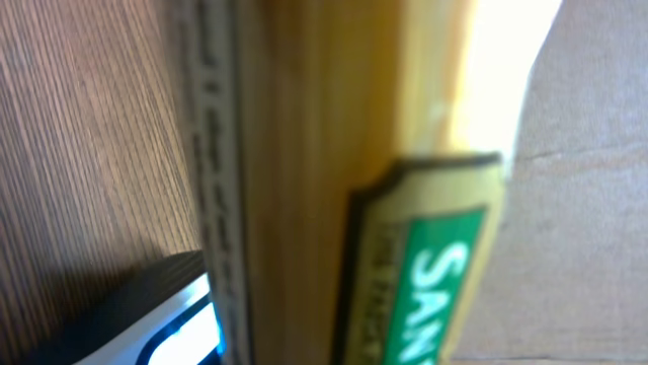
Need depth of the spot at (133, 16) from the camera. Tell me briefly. Roughly 246 millimeters.
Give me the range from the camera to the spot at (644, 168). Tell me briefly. Close to 205 millimeters.
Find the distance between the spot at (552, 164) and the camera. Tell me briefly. Maybe 221 millimeters.
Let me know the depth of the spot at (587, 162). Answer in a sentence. It's 215 millimeters away.
